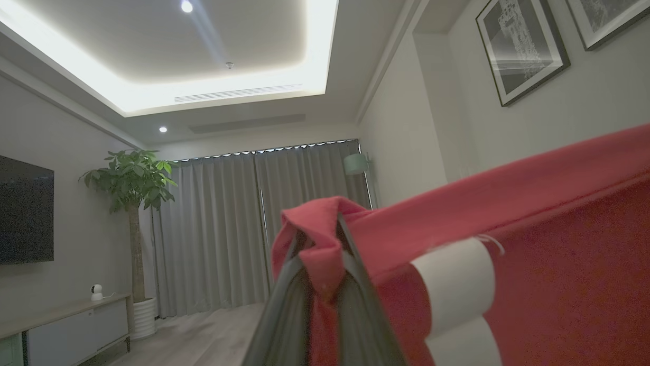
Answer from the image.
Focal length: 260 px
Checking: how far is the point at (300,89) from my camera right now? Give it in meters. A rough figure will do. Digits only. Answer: 2.99
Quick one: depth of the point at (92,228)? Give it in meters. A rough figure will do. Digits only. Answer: 2.29
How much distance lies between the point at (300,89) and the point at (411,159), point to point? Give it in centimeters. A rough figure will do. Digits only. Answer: 154
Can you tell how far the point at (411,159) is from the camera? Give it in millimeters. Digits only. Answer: 2230
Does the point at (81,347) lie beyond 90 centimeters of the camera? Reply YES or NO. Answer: YES
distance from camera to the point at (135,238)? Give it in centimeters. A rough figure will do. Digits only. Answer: 257
